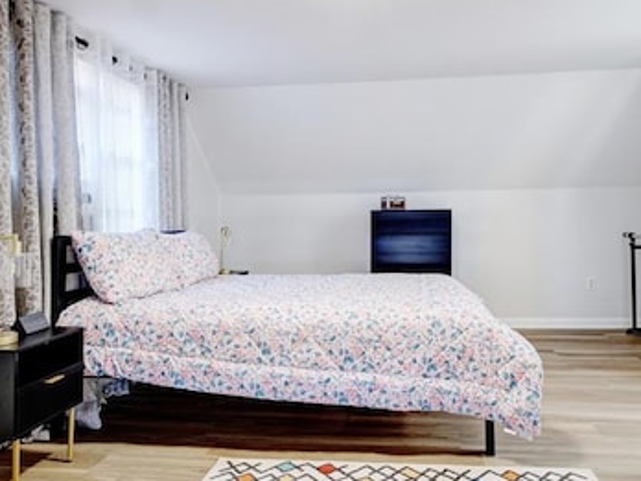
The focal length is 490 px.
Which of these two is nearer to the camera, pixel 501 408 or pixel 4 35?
pixel 501 408

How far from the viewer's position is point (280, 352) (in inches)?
95.5

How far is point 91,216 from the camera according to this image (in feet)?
10.9

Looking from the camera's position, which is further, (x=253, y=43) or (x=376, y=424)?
(x=253, y=43)

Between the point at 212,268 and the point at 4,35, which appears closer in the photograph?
the point at 4,35

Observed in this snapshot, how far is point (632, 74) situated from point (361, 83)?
7.76ft

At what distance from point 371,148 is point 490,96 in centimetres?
125

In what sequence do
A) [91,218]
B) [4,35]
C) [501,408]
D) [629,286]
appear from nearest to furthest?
[501,408], [4,35], [91,218], [629,286]

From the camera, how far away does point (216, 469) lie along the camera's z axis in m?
2.29

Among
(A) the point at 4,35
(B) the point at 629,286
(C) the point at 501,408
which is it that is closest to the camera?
(C) the point at 501,408

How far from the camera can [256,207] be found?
18.4 ft

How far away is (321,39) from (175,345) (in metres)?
2.18

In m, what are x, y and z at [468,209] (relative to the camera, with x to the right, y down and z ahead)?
(1.60, -0.34, 5.14)

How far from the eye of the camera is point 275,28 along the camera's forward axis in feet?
10.4

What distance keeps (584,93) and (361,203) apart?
7.95 ft

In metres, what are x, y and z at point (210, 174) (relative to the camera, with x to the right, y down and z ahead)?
(-1.16, -0.72, 5.44)

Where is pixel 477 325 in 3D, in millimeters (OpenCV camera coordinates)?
(742, 396, 2240)

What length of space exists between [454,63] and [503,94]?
0.77 metres

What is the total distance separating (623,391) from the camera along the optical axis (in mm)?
3051

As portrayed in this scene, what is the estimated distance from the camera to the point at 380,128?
4749 millimetres

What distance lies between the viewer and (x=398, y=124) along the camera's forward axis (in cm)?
469

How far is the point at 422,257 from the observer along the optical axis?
498 centimetres

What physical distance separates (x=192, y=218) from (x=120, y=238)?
6.40ft
